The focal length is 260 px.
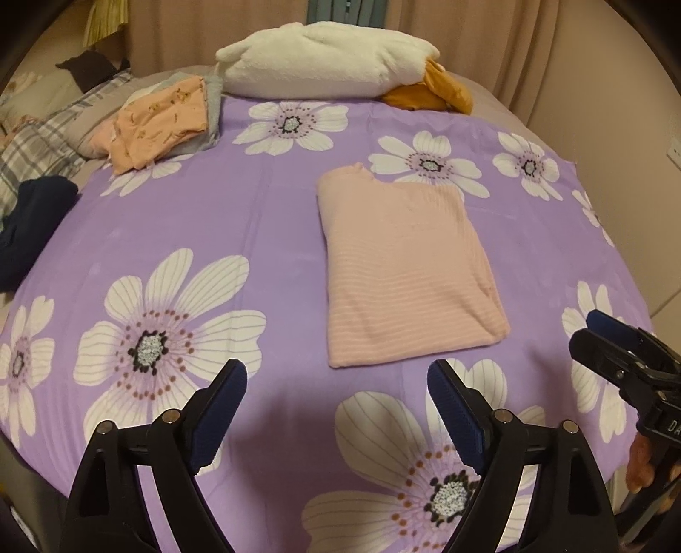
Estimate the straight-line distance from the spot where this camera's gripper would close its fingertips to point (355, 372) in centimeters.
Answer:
9.4

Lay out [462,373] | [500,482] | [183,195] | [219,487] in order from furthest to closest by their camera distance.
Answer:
[183,195], [462,373], [219,487], [500,482]

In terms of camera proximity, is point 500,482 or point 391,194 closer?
point 500,482

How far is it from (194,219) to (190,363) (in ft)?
0.691

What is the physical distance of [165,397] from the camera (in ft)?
0.603

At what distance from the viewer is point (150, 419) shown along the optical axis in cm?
16.9

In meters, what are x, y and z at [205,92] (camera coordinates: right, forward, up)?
(-0.298, 0.402, 0.445)

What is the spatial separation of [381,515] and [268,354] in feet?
0.553

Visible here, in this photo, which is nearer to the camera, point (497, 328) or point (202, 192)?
point (497, 328)

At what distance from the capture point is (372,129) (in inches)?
19.02

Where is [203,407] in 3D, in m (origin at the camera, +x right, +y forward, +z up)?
(-0.045, 0.072, -0.038)

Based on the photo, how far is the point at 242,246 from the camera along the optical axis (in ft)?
0.955

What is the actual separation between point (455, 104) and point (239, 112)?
545 mm

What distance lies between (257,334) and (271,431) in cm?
8.8

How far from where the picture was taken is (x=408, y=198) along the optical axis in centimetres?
32.1

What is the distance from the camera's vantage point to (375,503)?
0.500ft

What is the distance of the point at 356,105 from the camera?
0.476 meters

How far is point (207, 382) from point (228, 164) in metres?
0.383

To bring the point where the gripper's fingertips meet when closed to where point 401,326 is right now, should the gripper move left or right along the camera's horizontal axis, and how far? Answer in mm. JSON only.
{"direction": "right", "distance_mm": 53}

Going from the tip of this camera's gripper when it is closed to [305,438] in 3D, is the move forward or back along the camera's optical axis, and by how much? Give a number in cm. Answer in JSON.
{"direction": "forward", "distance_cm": 5.1}

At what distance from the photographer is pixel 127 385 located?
0.598 feet

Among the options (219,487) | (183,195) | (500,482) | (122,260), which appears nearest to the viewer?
(500,482)

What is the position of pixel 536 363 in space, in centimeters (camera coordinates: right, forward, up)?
(22.2, 22.7, -8.0)

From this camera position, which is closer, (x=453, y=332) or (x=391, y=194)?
(x=453, y=332)

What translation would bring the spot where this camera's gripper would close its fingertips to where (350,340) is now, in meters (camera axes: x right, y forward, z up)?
(0.009, 0.084, -0.005)

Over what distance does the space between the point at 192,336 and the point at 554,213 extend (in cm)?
67.8

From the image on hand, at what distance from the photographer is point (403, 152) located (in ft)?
1.513
